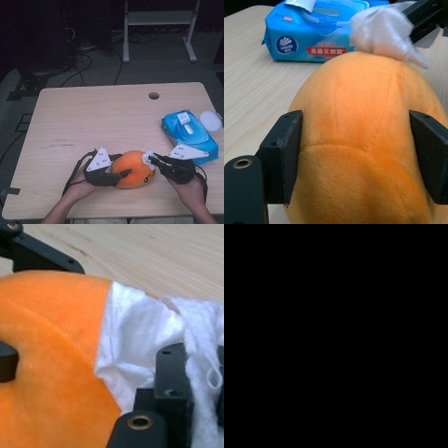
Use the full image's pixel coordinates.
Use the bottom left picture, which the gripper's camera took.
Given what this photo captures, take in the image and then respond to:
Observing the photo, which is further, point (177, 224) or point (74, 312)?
point (177, 224)

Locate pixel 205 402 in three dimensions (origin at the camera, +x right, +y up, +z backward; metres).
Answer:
(0.026, -0.018, -0.085)

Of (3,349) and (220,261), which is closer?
(3,349)

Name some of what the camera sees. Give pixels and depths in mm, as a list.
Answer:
- plush (34, 364): 114 mm
- crumpled white wet wipe (204, 385): 88 mm

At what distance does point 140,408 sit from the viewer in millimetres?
81

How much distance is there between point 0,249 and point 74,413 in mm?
114

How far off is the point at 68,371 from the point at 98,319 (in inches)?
0.89

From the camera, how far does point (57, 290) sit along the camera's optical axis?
134 mm

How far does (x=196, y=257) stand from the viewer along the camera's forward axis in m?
0.358

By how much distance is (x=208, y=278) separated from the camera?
0.325m

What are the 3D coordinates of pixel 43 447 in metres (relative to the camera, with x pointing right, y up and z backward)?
(-0.023, -0.038, -0.112)

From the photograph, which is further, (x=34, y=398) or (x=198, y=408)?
(x=34, y=398)

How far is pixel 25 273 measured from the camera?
156mm

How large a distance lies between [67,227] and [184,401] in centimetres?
43.1

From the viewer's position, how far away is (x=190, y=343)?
0.325 ft

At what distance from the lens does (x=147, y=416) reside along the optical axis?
71 millimetres

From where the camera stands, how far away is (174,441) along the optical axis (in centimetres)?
7.4

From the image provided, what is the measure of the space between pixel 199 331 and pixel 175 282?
231 millimetres
